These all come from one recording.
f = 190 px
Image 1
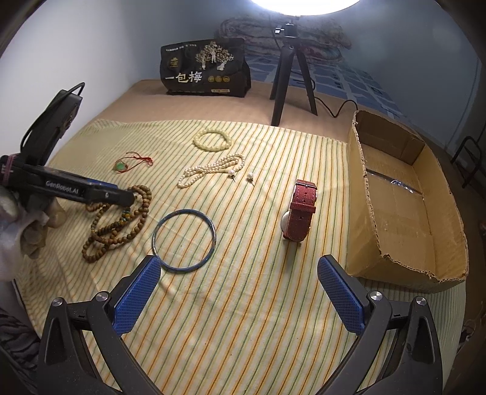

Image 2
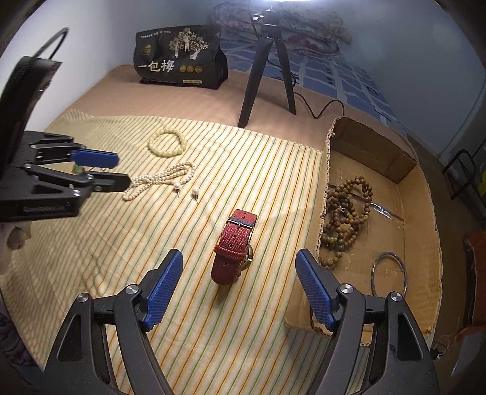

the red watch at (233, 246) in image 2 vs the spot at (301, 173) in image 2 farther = the spot at (301, 173) in image 2
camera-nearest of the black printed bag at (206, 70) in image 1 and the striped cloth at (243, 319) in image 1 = the striped cloth
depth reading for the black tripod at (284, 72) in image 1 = 26.0 centimeters
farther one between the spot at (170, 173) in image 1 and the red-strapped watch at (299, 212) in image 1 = the spot at (170, 173) in image 1
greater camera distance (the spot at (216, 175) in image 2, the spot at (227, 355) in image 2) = the spot at (216, 175) in image 2
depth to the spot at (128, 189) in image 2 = 19.7 centimeters
